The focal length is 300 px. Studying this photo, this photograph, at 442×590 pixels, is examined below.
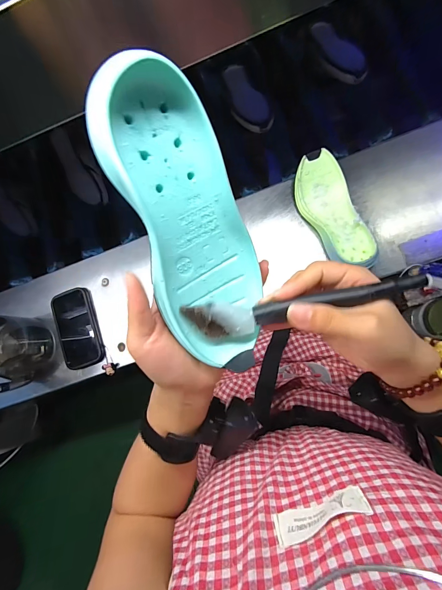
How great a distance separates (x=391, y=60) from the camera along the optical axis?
681mm

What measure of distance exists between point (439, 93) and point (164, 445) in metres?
0.839

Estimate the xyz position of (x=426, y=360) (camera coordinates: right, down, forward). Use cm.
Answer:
(15.2, 4.9, 22.3)

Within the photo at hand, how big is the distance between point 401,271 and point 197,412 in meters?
0.459

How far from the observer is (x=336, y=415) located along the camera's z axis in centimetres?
39.4

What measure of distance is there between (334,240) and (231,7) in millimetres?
448

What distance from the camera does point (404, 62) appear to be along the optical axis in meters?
0.663

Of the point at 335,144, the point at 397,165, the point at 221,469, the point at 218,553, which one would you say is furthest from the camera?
the point at 335,144

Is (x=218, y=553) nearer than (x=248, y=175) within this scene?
Yes

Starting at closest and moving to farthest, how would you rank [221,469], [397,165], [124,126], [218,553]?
1. [124,126]
2. [218,553]
3. [221,469]
4. [397,165]

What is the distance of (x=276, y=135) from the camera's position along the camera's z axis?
25.12 inches

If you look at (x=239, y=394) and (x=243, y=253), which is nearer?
(x=243, y=253)

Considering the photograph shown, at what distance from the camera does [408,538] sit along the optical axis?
178 mm

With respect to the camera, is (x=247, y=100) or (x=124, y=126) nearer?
(x=124, y=126)

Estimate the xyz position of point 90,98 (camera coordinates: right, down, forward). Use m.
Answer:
(-0.072, -0.109, 0.166)

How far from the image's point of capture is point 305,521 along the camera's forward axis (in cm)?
20.8

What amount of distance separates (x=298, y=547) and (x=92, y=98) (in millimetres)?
299

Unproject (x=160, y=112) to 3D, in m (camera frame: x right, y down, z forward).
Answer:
(-0.038, -0.113, 0.187)

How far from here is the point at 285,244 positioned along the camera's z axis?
590 millimetres

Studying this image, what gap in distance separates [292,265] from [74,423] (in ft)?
5.207

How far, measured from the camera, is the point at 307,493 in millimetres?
234

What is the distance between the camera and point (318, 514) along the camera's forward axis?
210mm

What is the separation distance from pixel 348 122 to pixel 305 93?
0.116 m
